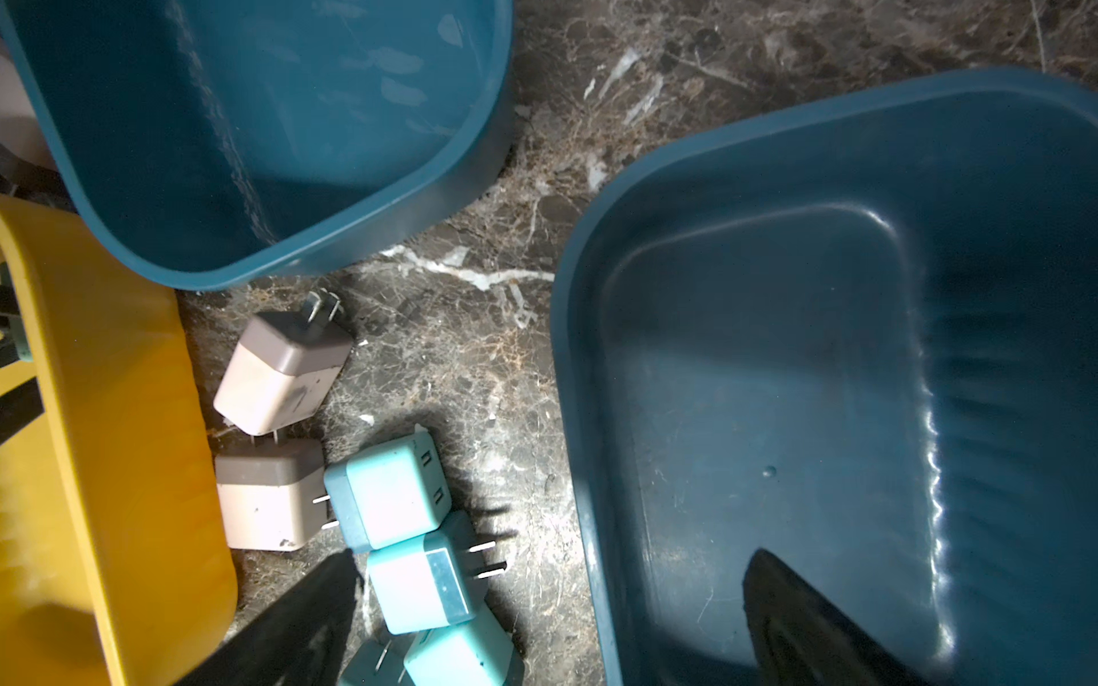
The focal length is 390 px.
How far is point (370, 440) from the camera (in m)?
0.201
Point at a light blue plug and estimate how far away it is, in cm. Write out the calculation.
Location: (466, 653)
Endpoints: (412, 646), (513, 646)
Span in the image = 513 − 412 = 101 px
Physical span ≈ 4.8 cm
Distance from the camera = focal length × physical span ÷ span in the image = 390 × 4.8 ÷ 101 = 18.5 cm
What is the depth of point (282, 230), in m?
0.193
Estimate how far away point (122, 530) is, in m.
0.159
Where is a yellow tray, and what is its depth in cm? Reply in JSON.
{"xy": [116, 563], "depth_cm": 15.5}
